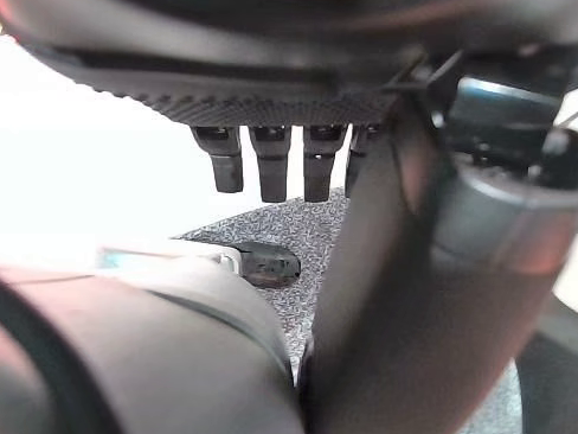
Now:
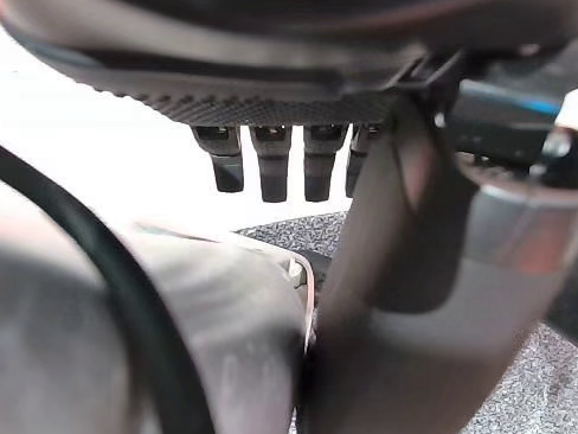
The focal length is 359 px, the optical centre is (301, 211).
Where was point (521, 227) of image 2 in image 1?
on the gripper
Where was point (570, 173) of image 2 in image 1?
on the gripper
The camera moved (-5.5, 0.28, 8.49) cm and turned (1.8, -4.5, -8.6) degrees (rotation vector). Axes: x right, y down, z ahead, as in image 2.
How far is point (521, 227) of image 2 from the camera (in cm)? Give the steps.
Same point in image 1: it moves with the camera, so can't triangulate
Depth ≈ 6.5 cm
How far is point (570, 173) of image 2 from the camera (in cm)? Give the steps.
Same point in image 1: it moves with the camera, so can't triangulate
Depth ≈ 6.7 cm
